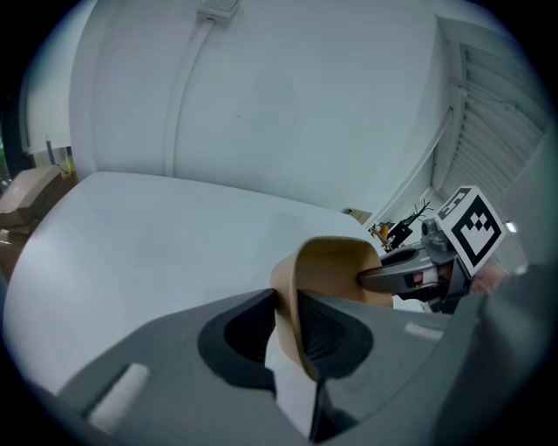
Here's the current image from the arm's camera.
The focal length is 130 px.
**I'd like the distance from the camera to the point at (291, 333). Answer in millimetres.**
84

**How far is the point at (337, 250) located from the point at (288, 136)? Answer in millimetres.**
425

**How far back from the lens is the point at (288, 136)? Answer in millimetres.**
404

